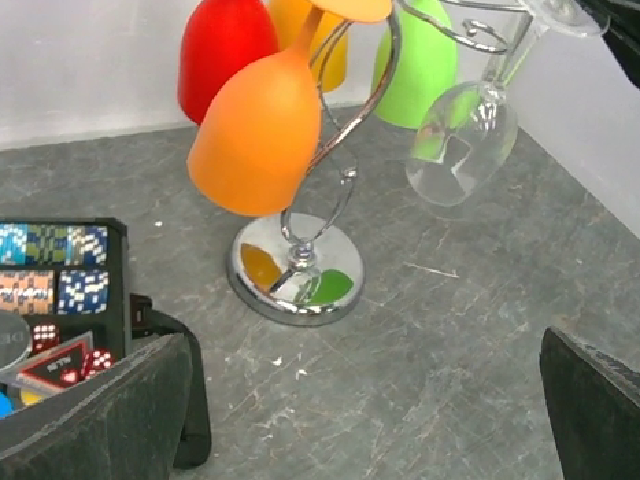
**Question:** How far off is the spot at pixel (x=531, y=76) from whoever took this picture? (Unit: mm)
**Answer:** Estimated at 998 mm.

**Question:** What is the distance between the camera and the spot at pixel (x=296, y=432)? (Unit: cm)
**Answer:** Roughly 51.1 cm.

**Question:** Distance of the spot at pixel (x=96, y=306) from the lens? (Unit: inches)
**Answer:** Looks like 19.3 in.

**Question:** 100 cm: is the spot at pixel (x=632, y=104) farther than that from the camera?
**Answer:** No

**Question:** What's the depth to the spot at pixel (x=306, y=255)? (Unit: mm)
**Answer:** I'd say 614 mm.

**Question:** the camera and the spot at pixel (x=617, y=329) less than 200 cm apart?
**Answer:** Yes

